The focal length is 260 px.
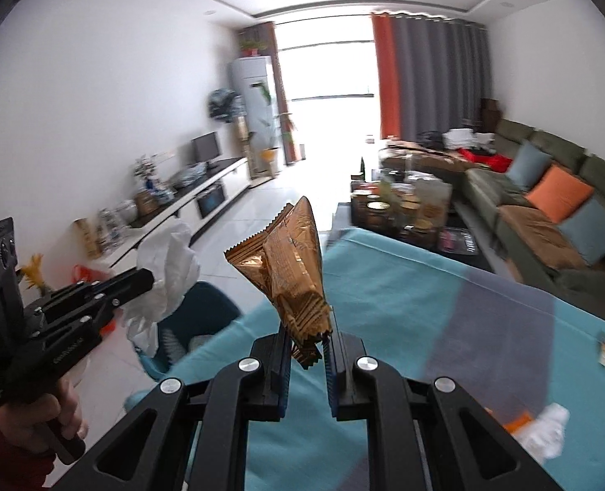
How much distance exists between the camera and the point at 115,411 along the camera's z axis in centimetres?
78.5

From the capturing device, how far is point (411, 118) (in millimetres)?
3019

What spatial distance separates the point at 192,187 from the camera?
210.9cm

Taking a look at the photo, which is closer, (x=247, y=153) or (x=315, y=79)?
(x=247, y=153)

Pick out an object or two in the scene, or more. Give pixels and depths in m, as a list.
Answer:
- bin (204,320): 0.513 m
- gold foil wrapper (293,274): 0.104 m

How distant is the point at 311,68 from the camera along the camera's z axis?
12.082ft

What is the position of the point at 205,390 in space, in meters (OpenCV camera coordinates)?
(-0.033, 0.048, 0.070)

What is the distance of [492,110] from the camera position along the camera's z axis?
2.256 m

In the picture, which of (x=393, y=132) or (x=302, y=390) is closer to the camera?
(x=302, y=390)

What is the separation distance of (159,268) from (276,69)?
3.759 m

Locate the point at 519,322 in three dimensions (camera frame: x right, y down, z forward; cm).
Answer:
(29.8, 10.2, 24.2)

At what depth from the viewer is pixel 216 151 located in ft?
8.898

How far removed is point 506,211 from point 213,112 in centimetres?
308.9

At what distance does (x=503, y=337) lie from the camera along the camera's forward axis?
235 mm

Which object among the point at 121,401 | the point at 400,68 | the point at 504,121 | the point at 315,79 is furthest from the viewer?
the point at 315,79

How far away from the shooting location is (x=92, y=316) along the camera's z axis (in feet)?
0.406

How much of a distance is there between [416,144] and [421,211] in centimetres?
202.6

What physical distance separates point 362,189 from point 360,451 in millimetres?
1292
